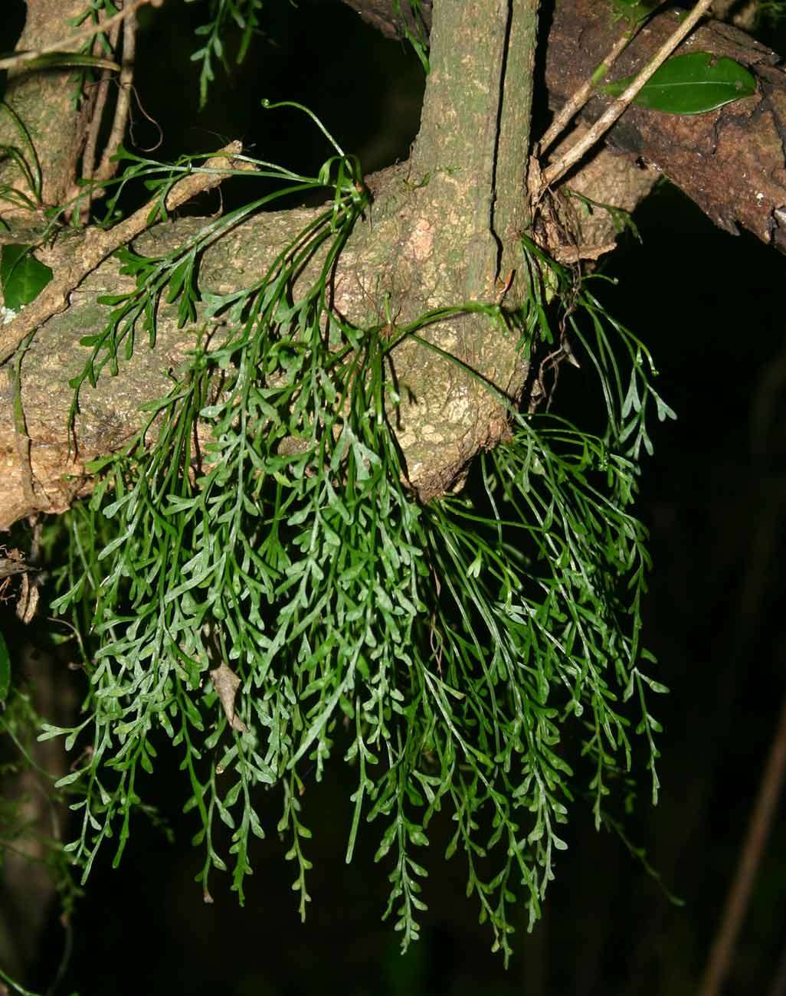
The depth of the narrow green leaflet at x=690, y=83 is 62.8 centimeters.
Relative to the camera, the dead leaf fragment at x=228, y=694 sits at a depth of 61.8 centimeters.
Measured in 3D, the distance from the dead leaf fragment at x=228, y=694 to the narrow green leaflet at x=690, y=83 is 30.3 centimeters.
From the viewpoint of this photo, the surface at x=378, y=554 is 58.9 centimeters away.
As far as I can tell, the surface at x=558, y=263 is 64.3 centimeters from the camera.
The range from the camera to the surface at x=47, y=327 is 65.3 centimeters.
